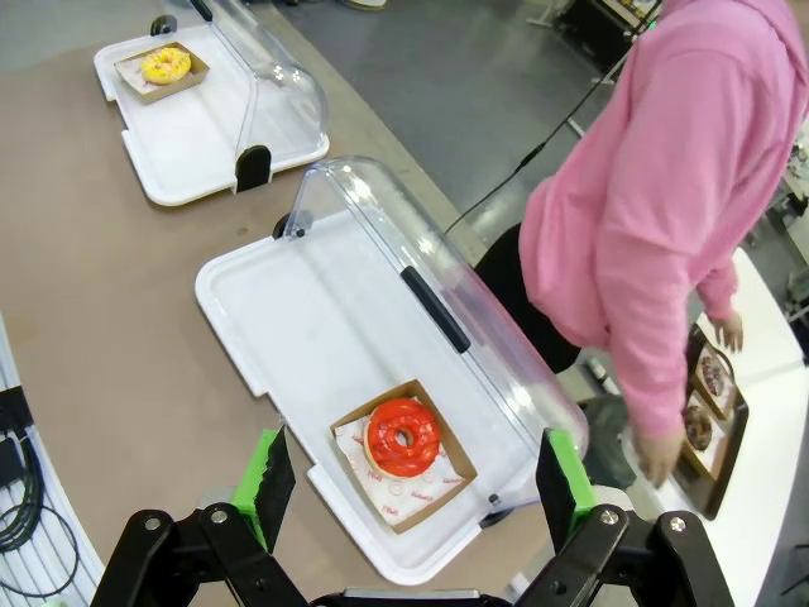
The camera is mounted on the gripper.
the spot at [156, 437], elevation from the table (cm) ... 0.0
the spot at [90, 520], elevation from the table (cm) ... 0.0
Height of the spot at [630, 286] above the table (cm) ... 24.8
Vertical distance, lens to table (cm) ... 52.3
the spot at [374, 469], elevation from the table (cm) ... 1.9
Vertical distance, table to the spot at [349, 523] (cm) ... 2.6
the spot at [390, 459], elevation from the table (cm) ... 3.9
